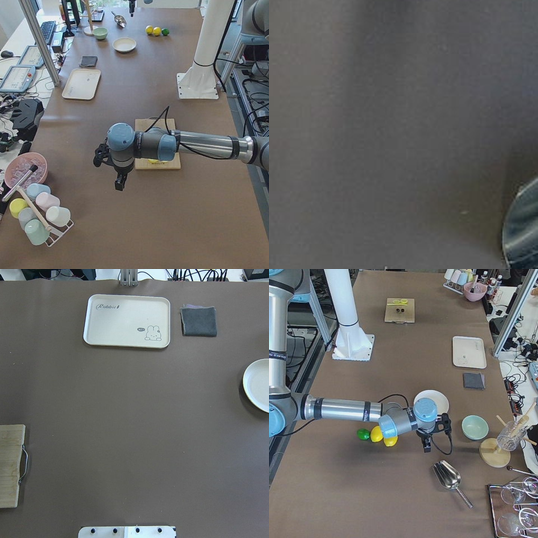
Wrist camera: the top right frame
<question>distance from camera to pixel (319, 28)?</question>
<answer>about 294 millimeters</answer>
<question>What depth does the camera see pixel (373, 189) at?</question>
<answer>about 284 millimeters</answer>
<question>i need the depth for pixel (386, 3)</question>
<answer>about 298 millimeters</answer>
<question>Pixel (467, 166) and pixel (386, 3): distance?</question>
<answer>about 86 millimeters</answer>
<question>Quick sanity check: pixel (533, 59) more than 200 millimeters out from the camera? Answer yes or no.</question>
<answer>yes</answer>
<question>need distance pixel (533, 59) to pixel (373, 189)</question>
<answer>about 93 millimeters</answer>
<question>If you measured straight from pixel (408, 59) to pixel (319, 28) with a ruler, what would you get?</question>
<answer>about 45 millimeters</answer>
